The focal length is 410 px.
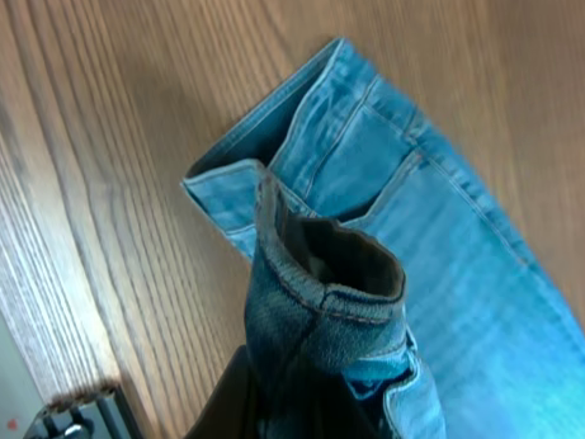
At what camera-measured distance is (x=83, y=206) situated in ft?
0.992

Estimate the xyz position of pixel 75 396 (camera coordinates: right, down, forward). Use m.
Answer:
(-0.173, 0.141, 0.324)

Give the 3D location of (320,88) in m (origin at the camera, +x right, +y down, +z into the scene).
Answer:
(0.020, -0.097, 0.304)

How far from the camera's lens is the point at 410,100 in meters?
0.329

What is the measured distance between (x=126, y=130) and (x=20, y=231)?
4.23 inches

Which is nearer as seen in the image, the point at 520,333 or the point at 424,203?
the point at 424,203

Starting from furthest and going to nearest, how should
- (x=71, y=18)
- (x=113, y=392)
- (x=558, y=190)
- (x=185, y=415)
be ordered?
(x=558, y=190)
(x=185, y=415)
(x=113, y=392)
(x=71, y=18)

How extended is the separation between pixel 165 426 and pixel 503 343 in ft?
0.953

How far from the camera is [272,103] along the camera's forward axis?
1.005 ft

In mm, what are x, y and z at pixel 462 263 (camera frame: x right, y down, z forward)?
(134, 35, 325)

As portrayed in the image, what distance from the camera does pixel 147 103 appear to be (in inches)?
11.76

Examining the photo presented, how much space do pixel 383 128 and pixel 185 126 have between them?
146 mm

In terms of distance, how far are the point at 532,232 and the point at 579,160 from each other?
0.075 m

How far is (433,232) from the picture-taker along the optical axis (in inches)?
12.47

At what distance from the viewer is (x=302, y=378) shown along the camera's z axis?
3.18 inches

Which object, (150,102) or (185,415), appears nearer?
(150,102)

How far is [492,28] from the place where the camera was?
0.331 metres

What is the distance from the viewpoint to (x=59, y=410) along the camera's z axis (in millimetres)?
312

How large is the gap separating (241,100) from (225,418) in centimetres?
27.6

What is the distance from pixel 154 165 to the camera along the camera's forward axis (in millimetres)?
306

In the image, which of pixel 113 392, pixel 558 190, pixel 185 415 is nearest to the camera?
pixel 113 392

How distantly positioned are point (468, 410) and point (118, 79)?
386 mm
